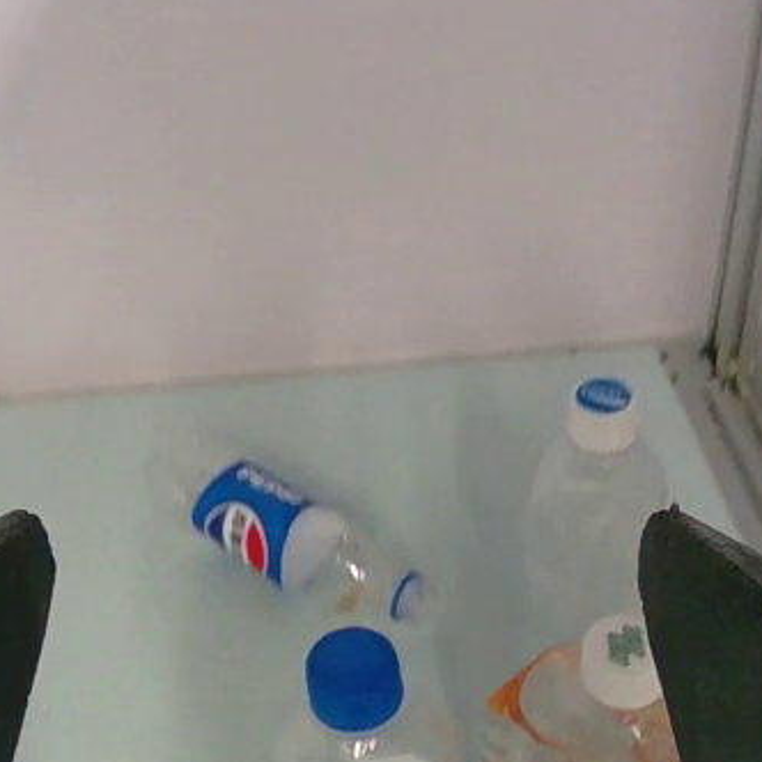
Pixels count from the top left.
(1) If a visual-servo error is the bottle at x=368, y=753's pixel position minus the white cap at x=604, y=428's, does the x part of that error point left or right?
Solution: left
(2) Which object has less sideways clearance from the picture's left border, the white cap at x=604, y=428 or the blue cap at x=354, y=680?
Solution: the blue cap
